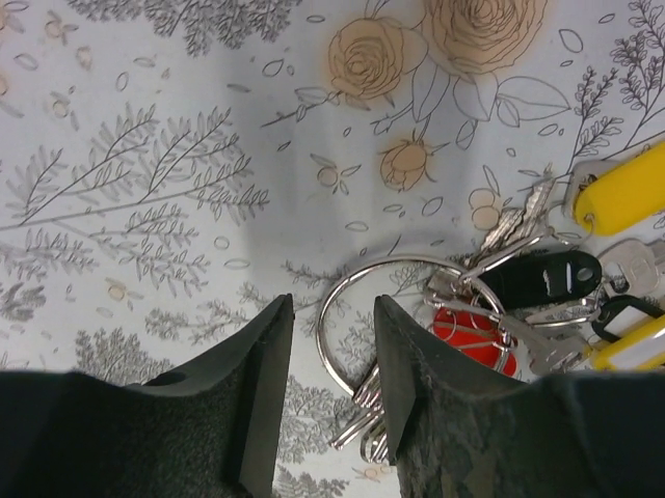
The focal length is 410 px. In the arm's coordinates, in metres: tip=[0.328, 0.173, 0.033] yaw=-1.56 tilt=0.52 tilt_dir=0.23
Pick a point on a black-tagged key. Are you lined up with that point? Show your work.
Black-tagged key: pixel (530, 280)
Where the gripper would land: (342, 274)
Offset right in the picture ≈ 0.075 m
Offset up in the picture ≈ 0.003 m
Picture right, in the arm's axes = (cos(yaw), sin(yaw)) = (cos(-1.56), sin(-1.56)) = (0.011, -1.000)
Picture up, in the arm's axes = (-sin(yaw), cos(yaw)) = (1.000, 0.011)
Move = offset right · picture right + offset up · picture up = 0.075 · (0.011, -1.000) + 0.003 · (1.000, 0.011) = (0.004, -0.075) m
New position = tip + move = (0.328, 0.173) + (0.004, -0.075) = (0.332, 0.098) m
Distance to move = √(0.004² + (-0.075)²) = 0.075 m
Lined up (within 0.02 m)? 0.075 ≥ 0.02, so no
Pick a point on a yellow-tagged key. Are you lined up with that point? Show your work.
Yellow-tagged key: pixel (629, 192)
Where the gripper would land: (342, 274)
Offset right in the picture ≈ 0.103 m
Offset up in the picture ≈ 0.039 m
Picture right, in the arm's axes = (cos(yaw), sin(yaw)) = (cos(-1.56), sin(-1.56)) = (0.011, -1.000)
Picture up, in the arm's axes = (-sin(yaw), cos(yaw)) = (1.000, 0.011)
Move = offset right · picture right + offset up · picture up = 0.103 · (0.011, -1.000) + 0.039 · (1.000, 0.011) = (0.040, -0.103) m
New position = tip + move = (0.328, 0.173) + (0.040, -0.103) = (0.368, 0.070) m
Distance to move = √(0.040² + (-0.103)²) = 0.110 m
Lined up (within 0.02 m)? 0.110 ≥ 0.02, so no
